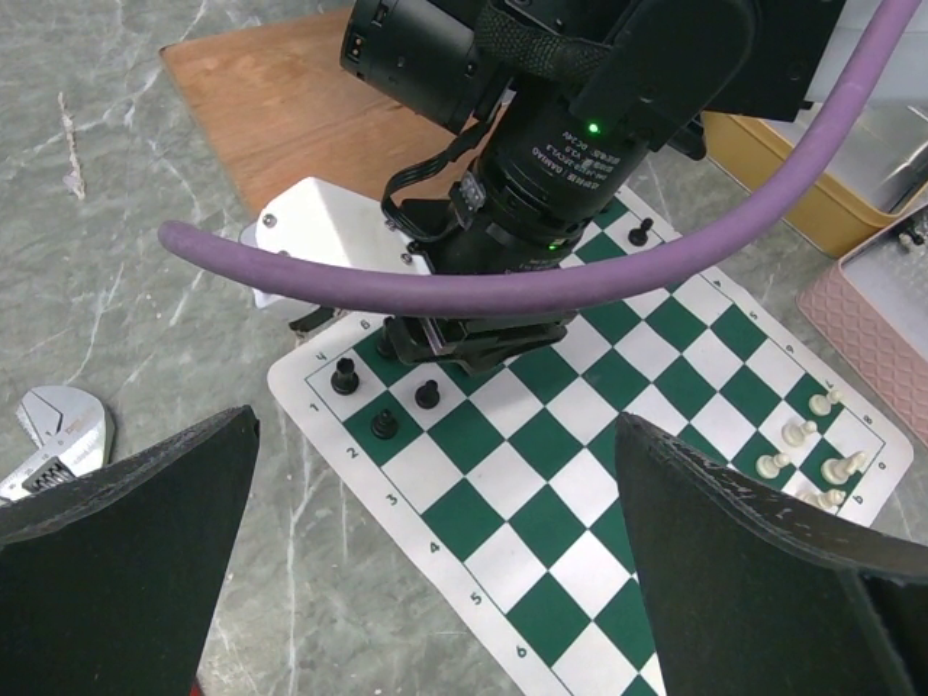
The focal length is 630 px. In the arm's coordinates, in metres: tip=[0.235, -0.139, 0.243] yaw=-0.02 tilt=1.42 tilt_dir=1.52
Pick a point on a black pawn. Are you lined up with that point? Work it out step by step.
Black pawn: pixel (344, 380)
Going straight down, the gripper lands at: (365, 589)
Error right in the picture ≈ -0.024 m
Error up in the picture ≈ 0.121 m
Picture right, in the arm's axes = (cos(yaw), sin(yaw)) = (cos(-0.02), sin(-0.02)) = (1.000, -0.020)
Picture up, in the arm's axes = (-sin(yaw), cos(yaw)) = (0.020, 1.000)
Move = error right × picture right + error up × picture up = -0.024 × (1.000, -0.020) + 0.121 × (0.020, 1.000) = (-0.022, 0.121) m
Target = tip + move = (0.235, -0.139) + (-0.022, 0.121) = (0.213, -0.018) m
Distance to move = √((-0.022)² + 0.121²) = 0.123 m
Lined up (within 0.02 m)? 0.123 ≥ 0.02, so no
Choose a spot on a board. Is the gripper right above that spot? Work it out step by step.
Board: pixel (489, 493)
Going straight down, the gripper lands at: (365, 589)
Error right in the picture ≈ 0.070 m
Error up in the picture ≈ 0.058 m
Picture right, in the arm's axes = (cos(yaw), sin(yaw)) = (cos(-0.02), sin(-0.02)) = (1.000, -0.020)
Picture up, in the arm's axes = (-sin(yaw), cos(yaw)) = (0.020, 1.000)
Move = error right × picture right + error up × picture up = 0.070 × (1.000, -0.020) + 0.058 × (0.020, 1.000) = (0.071, 0.057) m
Target = tip + move = (0.235, -0.139) + (0.071, 0.057) = (0.306, -0.082) m
Distance to move = √(0.071² + 0.057²) = 0.091 m
Lined up (within 0.02 m)? 0.091 ≥ 0.02, so no
